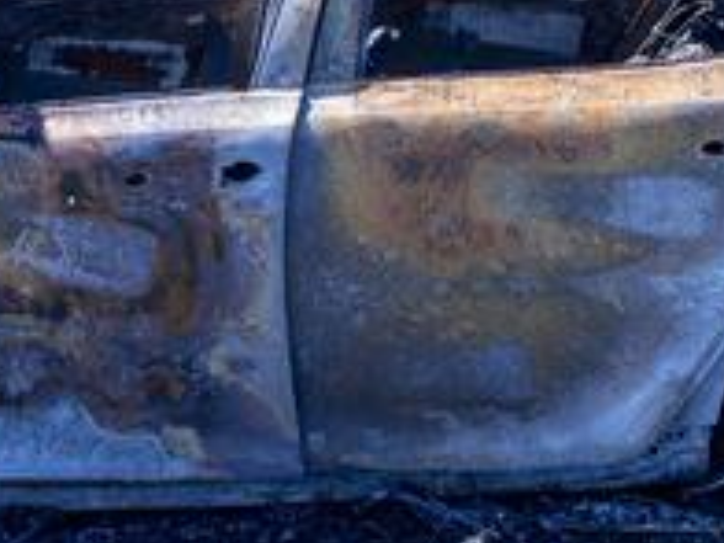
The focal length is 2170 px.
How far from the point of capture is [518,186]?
179 inches

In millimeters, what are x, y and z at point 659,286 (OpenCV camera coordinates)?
(620, 29, 4622)

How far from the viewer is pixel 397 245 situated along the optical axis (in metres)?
4.56

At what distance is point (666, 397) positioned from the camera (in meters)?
4.69

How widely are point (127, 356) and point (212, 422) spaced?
23cm

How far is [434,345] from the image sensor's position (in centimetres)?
462

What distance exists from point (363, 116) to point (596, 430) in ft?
2.74

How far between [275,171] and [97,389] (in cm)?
60

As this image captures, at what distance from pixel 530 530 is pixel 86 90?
1467 mm

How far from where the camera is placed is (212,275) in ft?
14.9

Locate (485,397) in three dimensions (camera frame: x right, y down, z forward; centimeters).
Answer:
(26, 26, 467)

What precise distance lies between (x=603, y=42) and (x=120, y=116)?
54.6 inches

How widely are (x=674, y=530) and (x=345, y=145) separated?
1.09 metres

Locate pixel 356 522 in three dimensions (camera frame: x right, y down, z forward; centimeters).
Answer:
(-1, 54, 474)

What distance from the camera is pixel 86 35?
210 inches

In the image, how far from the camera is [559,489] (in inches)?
190

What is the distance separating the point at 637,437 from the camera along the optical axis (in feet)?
15.5

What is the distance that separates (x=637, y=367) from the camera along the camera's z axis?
4.67 meters
